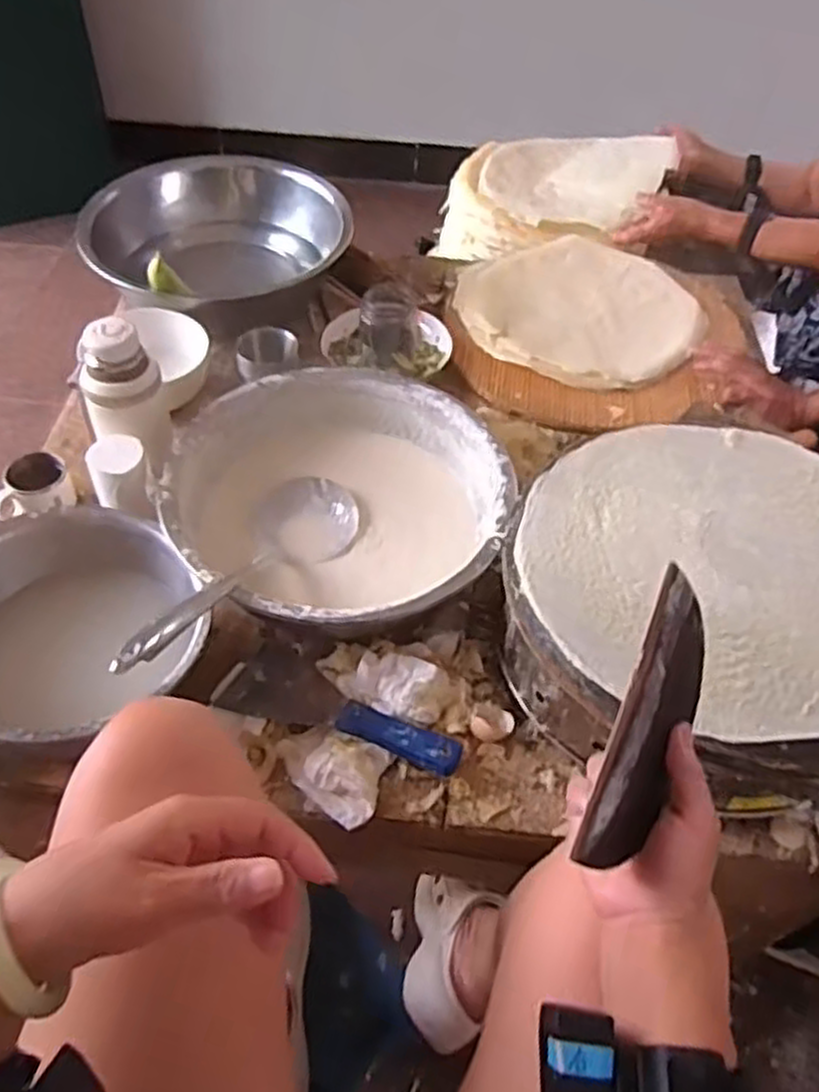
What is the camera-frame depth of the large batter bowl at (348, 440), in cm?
86.0
